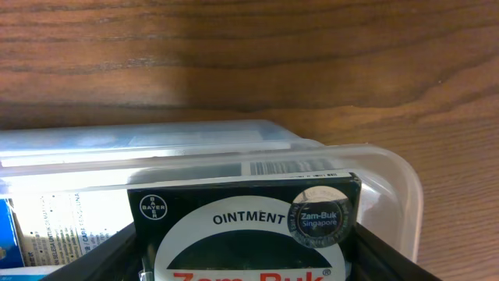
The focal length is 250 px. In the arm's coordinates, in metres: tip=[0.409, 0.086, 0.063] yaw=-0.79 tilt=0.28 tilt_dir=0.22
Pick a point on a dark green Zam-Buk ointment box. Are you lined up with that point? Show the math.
Dark green Zam-Buk ointment box: pixel (235, 218)
Where the gripper would land: (246, 232)
Offset right in the image ≈ -0.007 m
Offset up in the image ≈ 0.018 m
Image right, in the arm's axes = (cos(yaw), sin(yaw)) = (cos(-0.79), sin(-0.79)) = (0.704, -0.710)
Image up, in the arm's axes = (-sin(yaw), cos(yaw)) = (0.710, 0.704)
Move = offset right × image right + offset up × image up = -0.007 × (0.704, -0.710) + 0.018 × (0.710, 0.704) = (0.008, 0.018) m
Target = tip + move = (0.409, 0.086) + (0.008, 0.018) = (0.417, 0.104) m
Distance to move = √(0.008² + 0.018²) = 0.01970 m
Lined up (within 0.02 m)? 0.01970 < 0.02, so yes
